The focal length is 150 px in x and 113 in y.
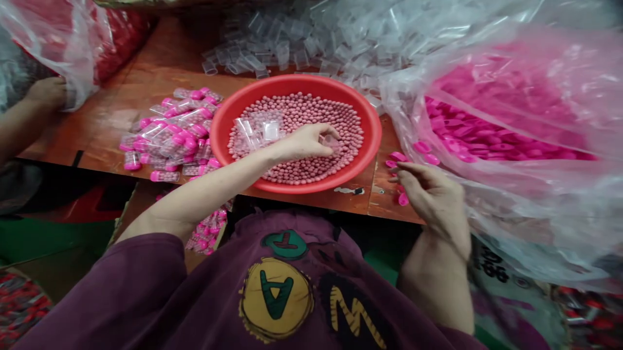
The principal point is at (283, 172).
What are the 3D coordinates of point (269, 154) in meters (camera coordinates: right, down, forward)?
(-0.020, -0.036, 0.227)

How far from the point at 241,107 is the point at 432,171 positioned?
15.20 inches

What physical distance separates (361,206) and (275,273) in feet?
0.911

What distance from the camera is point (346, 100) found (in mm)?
322

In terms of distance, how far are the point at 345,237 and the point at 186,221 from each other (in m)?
0.377

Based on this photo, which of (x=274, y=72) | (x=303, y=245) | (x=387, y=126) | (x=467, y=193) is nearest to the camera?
(x=303, y=245)

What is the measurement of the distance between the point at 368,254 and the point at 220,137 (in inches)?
31.62

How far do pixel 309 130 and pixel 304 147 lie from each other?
42mm

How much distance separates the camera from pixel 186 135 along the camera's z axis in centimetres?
36.3

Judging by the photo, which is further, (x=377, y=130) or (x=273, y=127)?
(x=273, y=127)

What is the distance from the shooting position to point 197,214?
0.232m

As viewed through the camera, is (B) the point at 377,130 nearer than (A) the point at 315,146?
No

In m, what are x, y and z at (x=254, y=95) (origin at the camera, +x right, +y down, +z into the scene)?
(-0.062, -0.224, 0.338)

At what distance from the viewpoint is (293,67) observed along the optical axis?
457mm

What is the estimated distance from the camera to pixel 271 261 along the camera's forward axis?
207 mm

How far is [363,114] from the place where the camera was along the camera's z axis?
0.309 meters

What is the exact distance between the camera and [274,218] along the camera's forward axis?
0.392m

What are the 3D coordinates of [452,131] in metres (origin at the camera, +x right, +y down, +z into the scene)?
(0.399, -0.129, 0.362)

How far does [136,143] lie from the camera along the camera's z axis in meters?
0.373

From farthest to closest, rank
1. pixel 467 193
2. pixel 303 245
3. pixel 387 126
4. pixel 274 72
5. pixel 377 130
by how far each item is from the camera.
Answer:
pixel 274 72 → pixel 387 126 → pixel 467 193 → pixel 377 130 → pixel 303 245

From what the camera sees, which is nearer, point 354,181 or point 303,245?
point 303,245

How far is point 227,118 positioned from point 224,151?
9.6cm

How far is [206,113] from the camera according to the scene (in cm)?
38.9
